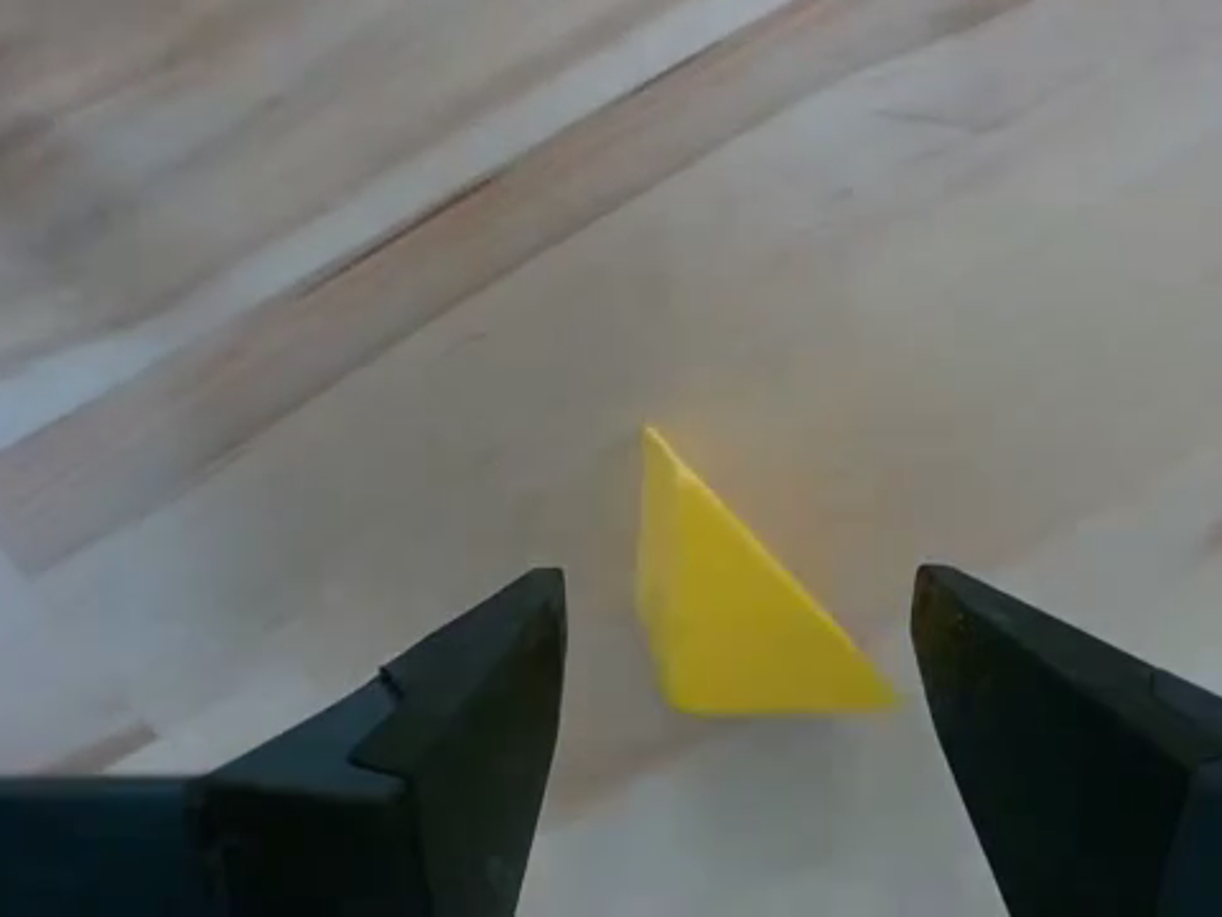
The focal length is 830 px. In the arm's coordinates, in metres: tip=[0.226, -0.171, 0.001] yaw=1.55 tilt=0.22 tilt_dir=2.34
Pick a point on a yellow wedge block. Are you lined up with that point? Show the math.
Yellow wedge block: pixel (734, 612)
Going straight down, the gripper lands at: (751, 609)
Error right in the image ~ -0.005 m
Error up in the image ~ 0.004 m
Image right, in the arm's axes = (cos(yaw), sin(yaw)) = (cos(1.55), sin(1.55)) = (0.021, 1.000)
Image up, in the arm's axes = (-sin(yaw), cos(yaw)) = (-1.000, 0.021)
Move = error right * image right + error up * image up = -0.005 * (0.021, 1.000) + 0.004 * (-1.000, 0.021) = (-0.004, -0.005) m
New position = tip + move = (0.226, -0.171) + (-0.004, -0.005) = (0.222, -0.176) m
Distance to move = sqrt((-0.004)**2 + (-0.005)**2) = 0.006 m
Lined up (within 0.02 m)? 0.006 < 0.02, so yes
